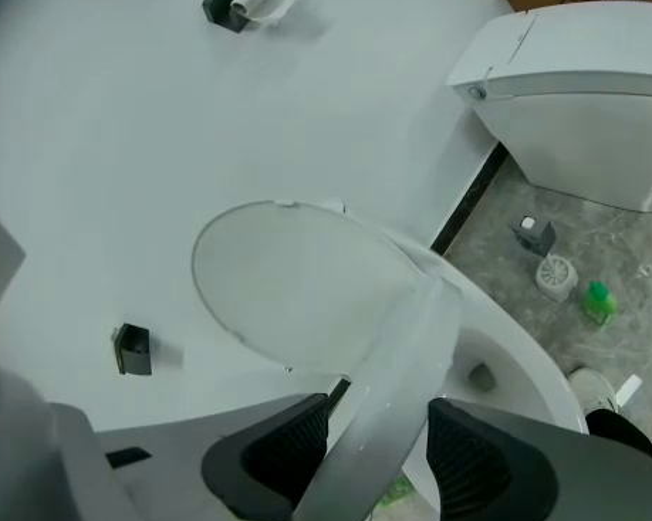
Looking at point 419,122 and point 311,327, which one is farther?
point 419,122

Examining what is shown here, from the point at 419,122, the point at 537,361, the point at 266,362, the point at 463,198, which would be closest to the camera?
the point at 537,361

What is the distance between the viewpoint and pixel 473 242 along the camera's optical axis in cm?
72.2

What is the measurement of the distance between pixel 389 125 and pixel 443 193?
0.323 metres

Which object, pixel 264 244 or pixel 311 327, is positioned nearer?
pixel 264 244

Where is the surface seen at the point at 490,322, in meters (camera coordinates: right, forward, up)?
(0.243, 0.250, -0.089)

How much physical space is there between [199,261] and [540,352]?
0.557 meters

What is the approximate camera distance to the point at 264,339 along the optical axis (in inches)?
17.16

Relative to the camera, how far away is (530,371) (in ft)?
0.582

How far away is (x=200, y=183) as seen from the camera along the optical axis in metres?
0.567

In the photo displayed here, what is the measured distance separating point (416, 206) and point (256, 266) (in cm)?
59.7

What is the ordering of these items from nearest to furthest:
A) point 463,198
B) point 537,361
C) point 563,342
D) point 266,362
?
point 537,361
point 563,342
point 463,198
point 266,362

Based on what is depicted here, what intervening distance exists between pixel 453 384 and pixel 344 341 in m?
0.312

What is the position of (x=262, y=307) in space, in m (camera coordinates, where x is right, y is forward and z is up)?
(-0.126, 0.414, -0.088)

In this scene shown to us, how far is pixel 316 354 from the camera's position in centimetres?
44.7

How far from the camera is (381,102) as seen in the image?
56.3cm

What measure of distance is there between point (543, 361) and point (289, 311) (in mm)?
430

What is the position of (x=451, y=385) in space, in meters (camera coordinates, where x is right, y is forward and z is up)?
(0.306, 0.419, -0.313)

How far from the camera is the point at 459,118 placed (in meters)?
0.608

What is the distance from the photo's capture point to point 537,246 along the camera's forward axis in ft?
0.890

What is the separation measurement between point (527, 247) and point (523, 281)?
302 millimetres

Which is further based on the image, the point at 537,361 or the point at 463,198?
the point at 463,198

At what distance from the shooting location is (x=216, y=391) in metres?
0.887
